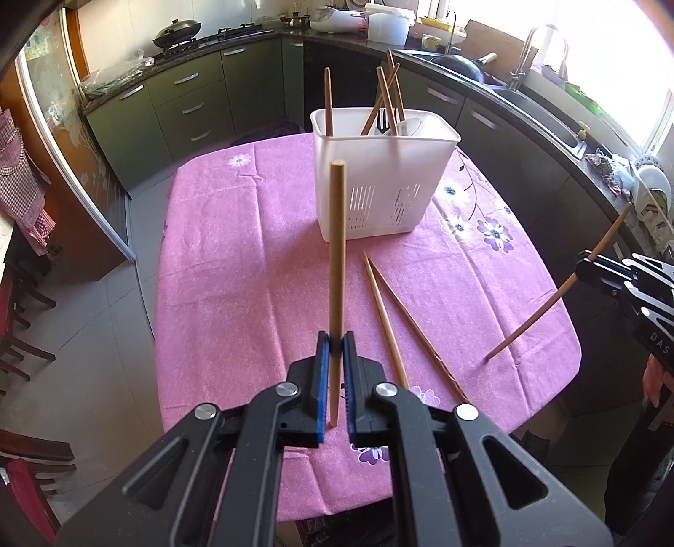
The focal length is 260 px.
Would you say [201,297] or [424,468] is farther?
[201,297]

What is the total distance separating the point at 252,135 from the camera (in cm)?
164.0

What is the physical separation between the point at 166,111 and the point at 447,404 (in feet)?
5.931

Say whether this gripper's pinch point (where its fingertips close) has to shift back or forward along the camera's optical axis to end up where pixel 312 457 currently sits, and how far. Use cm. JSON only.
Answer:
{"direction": "forward", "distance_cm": 8.1}

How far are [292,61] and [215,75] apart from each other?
483mm

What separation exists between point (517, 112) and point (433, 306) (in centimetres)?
71.8

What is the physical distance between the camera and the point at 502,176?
665 millimetres

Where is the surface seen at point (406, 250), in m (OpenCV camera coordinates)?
(0.096, -0.034, 0.335)

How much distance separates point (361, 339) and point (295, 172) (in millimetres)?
288

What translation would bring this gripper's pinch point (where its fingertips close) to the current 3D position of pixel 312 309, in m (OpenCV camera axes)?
(-0.024, 0.003, 0.159)

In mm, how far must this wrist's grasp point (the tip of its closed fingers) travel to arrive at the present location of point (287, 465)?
177

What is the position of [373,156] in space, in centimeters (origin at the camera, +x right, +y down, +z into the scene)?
(3.5, -11.0, 21.7)

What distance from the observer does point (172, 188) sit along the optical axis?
38.5 centimetres

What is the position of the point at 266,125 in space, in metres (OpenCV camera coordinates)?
(-0.502, -1.125, 1.650)

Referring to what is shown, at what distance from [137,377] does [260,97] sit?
1.813 m

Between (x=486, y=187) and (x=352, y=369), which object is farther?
(x=486, y=187)

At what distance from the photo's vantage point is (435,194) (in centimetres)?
39.5

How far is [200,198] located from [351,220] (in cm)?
25.6

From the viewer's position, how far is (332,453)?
21.5 cm

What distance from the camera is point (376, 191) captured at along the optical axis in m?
0.262

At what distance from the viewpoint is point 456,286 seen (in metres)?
0.312

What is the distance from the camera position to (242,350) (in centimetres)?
26.2

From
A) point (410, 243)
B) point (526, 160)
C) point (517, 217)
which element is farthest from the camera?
point (517, 217)

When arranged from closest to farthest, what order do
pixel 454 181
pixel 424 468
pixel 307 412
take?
1. pixel 424 468
2. pixel 307 412
3. pixel 454 181

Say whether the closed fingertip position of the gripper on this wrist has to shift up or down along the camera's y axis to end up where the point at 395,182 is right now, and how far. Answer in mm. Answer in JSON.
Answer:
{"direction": "up", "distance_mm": 133}

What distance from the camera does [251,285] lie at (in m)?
0.300

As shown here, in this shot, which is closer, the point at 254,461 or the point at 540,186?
the point at 254,461
